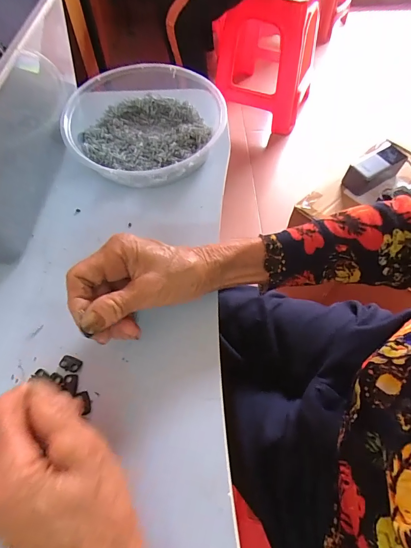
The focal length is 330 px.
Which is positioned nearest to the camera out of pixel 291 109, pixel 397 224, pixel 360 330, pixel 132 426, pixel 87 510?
pixel 87 510

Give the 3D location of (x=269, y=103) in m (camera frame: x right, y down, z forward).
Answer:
(0.278, -0.741, 1.435)

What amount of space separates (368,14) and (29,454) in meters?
2.734

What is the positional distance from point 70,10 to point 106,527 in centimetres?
159.8

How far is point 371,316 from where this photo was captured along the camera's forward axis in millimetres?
432

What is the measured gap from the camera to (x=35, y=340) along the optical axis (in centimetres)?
29.7

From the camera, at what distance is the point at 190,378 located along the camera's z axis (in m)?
0.279

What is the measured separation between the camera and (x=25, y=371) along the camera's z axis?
28.3cm

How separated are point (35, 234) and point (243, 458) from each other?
0.334m

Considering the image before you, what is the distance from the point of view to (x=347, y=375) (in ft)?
1.265

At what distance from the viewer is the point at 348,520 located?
0.959ft

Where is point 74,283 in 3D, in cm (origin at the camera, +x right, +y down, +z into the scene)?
(-9.9, 0.7, 25.0)

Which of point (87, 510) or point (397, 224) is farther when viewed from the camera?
point (397, 224)

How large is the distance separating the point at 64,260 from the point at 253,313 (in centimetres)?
24.4

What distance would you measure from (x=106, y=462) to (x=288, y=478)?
247 millimetres

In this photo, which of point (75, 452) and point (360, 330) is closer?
point (75, 452)

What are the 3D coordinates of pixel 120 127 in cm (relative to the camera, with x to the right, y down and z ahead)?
(-10.7, -18.5, 41.8)

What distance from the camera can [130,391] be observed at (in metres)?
0.274

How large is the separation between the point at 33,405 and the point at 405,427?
277 millimetres

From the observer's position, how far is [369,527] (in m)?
0.270

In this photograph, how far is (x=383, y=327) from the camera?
39.9 cm

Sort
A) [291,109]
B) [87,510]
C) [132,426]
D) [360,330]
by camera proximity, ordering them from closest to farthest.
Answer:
[87,510] < [132,426] < [360,330] < [291,109]

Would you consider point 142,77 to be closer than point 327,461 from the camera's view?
No
